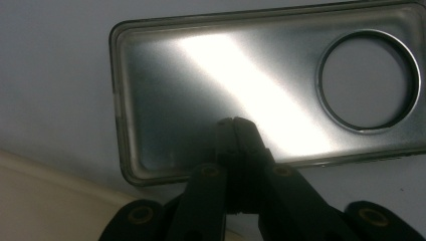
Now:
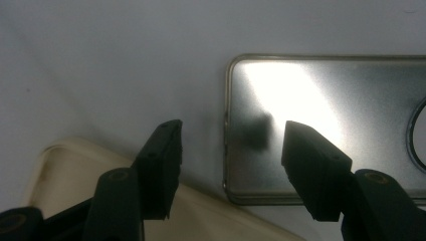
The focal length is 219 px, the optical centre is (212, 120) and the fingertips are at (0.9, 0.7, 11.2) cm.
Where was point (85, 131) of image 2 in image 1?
out of view
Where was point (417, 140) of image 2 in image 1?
[328, 93]
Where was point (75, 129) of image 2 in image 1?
out of view
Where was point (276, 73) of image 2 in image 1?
[171, 42]
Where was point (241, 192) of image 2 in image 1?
[145, 172]
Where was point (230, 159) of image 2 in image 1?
[124, 132]
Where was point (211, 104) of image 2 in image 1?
[105, 85]
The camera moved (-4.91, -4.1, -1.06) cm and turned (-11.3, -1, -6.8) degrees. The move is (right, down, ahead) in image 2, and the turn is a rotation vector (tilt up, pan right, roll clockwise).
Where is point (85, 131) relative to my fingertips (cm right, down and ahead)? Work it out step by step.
Same point in image 1: out of view, so can't triangulate
Depth ≈ 12.1 cm
Right of the camera = (x - centre x) * depth / focal length = (85 - 212) * 12.1 / 219 = -7.0 cm
Down from the camera = (y - centre y) * depth / focal length = (131 - 120) * 12.1 / 219 = 0.6 cm
From the fingertips = (right, down, depth) - fingertips = (-7.0, 0.6, 12.1) - (0.9, 0.7, 11.2) = (-7.9, -0.1, 0.9) cm
If I closed now, would that point be between the fingertips? no
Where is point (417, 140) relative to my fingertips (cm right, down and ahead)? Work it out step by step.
Same point in image 1: (328, 93)
Lens distortion: small
With the camera's turn undone = (328, 93) rotated by (11.3, 1, 6.8) degrees = (343, 62)
Disparity in y = 62 - 140 = -78 px
Pixels from centre = 62 - 120 = -58 px
Depth = (focal length * move down - pixels from centre * move ahead) / disparity = (219 * (-4.1) - (-58) * (-1.06)) / (-78) = (-897.9 - 61.48) / (-78) = -959.38 / (-78) = 12.3 cm
Right of the camera = (x - centre x) * depth / focal length = (417 - 212) * 12.3 / 219 = 11.5 cm
Down from the camera = (y - centre y) * depth / focal length = (140 - 120) * 12.3 / 219 = 1.1 cm
From the fingertips = (right, down, depth) - fingertips = (11.5, 1.1, 12.3) - (0.9, 0.7, 11.2) = (10.6, 0.4, 1.1) cm
If I closed now, would that point be between the fingertips? no
